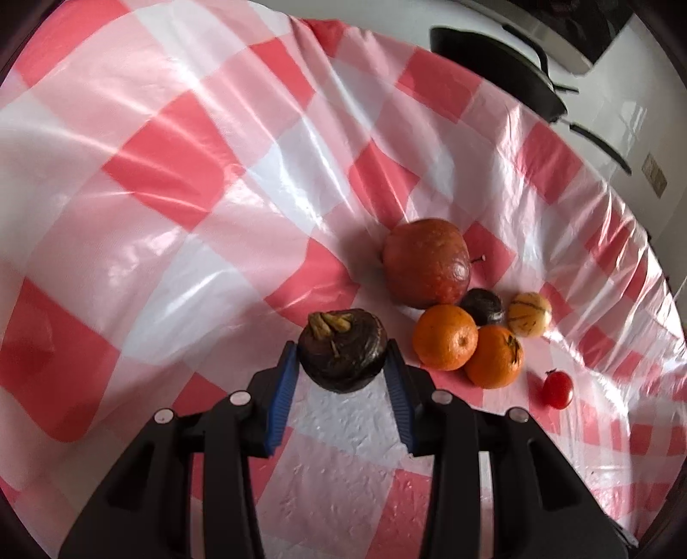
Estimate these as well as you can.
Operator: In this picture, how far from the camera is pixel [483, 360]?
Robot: 14.9 centimetres
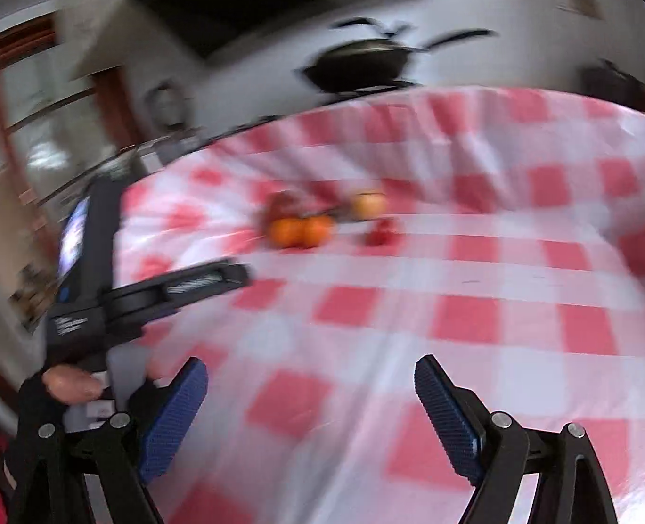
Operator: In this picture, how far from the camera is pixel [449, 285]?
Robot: 25.7 centimetres
